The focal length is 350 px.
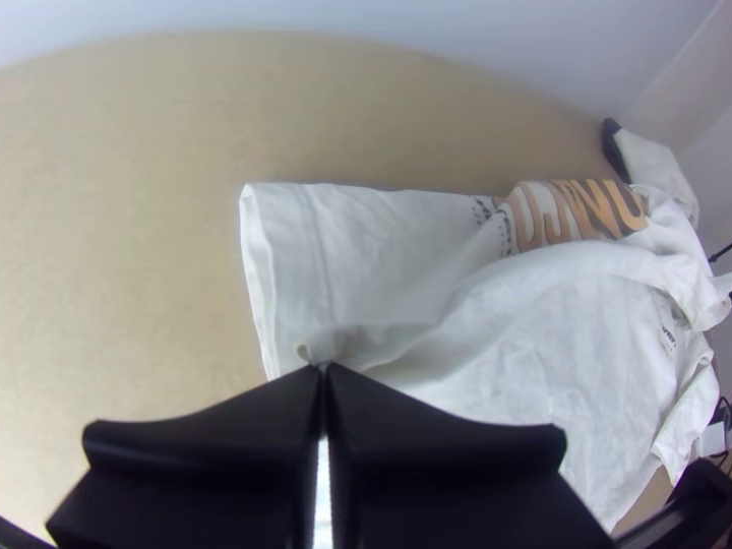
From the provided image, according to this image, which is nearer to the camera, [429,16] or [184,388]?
[184,388]

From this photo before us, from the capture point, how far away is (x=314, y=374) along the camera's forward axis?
95mm

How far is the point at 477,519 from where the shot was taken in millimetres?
36

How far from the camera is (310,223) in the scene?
19.1cm

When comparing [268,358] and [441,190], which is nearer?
[268,358]

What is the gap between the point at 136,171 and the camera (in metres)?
0.184

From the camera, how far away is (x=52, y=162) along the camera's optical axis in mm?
161

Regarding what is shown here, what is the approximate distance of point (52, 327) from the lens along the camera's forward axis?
0.418 ft

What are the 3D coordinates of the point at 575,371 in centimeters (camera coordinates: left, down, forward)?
(-17.2, 7.6, 24.0)

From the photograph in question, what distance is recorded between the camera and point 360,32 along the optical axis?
45.0cm

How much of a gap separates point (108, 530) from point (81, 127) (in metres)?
0.276

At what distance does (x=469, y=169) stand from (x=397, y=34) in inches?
13.29

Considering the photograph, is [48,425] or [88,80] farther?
[88,80]

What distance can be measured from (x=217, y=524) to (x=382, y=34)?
59.8cm

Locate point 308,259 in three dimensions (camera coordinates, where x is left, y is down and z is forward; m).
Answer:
(0.030, -0.008, 0.182)

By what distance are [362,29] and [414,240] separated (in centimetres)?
42.6

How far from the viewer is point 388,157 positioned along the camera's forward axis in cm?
26.7

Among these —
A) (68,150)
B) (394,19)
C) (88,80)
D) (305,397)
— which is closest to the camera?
(305,397)

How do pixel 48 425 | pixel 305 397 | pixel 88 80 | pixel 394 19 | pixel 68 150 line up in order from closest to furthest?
pixel 305 397
pixel 48 425
pixel 68 150
pixel 88 80
pixel 394 19

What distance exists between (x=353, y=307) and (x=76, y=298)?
5.99 inches

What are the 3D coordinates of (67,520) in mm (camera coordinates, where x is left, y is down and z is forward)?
(38, 33, 24)

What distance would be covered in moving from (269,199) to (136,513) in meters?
0.177

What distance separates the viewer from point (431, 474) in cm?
4.0
